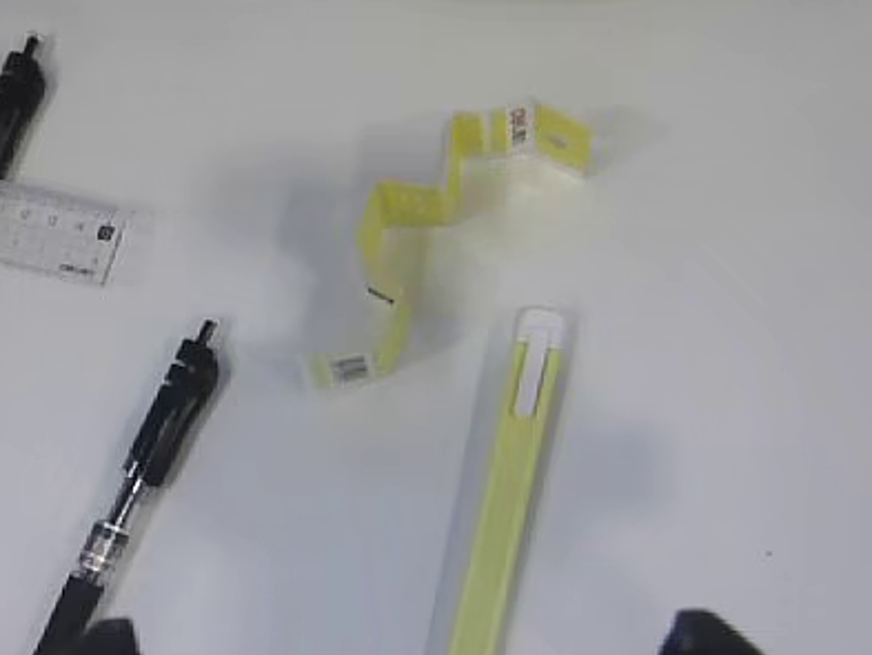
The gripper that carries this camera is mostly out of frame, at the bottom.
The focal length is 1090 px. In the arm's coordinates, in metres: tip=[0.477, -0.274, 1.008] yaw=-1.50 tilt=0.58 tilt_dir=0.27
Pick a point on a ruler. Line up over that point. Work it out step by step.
Ruler: pixel (61, 236)
Spot straight below the gripper: (471, 595)
Error right in the image ≈ -0.138 m
Error up in the image ≈ 0.122 m
Image right, in the arm's axes = (cos(yaw), sin(yaw)) = (cos(-1.50), sin(-1.50)) = (0.071, -0.997)
Image up, in the arm's axes = (-sin(yaw), cos(yaw)) = (0.997, 0.071)
Move = error right × image right + error up × image up = -0.138 × (0.071, -0.997) + 0.122 × (0.997, 0.071) = (0.112, 0.146) m
Goal = tip + move = (0.477, -0.274) + (0.112, 0.146) = (0.589, -0.128) m
Length of the move = √(0.112² + 0.146²) = 0.184 m
Lined up before moving (within 0.02 m)? 0.184 ≥ 0.02, so no
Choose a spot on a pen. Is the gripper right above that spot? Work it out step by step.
Pen: pixel (16, 94)
Spot straight below the gripper: (471, 595)
Error right in the image ≈ -0.159 m
Error up in the image ≈ 0.178 m
Image right, in the arm's axes = (cos(yaw), sin(yaw)) = (cos(-1.50), sin(-1.50)) = (0.071, -0.997)
Image up, in the arm's axes = (-sin(yaw), cos(yaw)) = (0.997, 0.071)
Move = error right × image right + error up × image up = -0.159 × (0.071, -0.997) + 0.178 × (0.997, 0.071) = (0.166, 0.171) m
Goal = tip + move = (0.477, -0.274) + (0.166, 0.171) = (0.643, -0.103) m
Length of the move = √(0.166² + 0.171²) = 0.238 m
Lined up (within 0.02 m)? 0.238 ≥ 0.02, so no
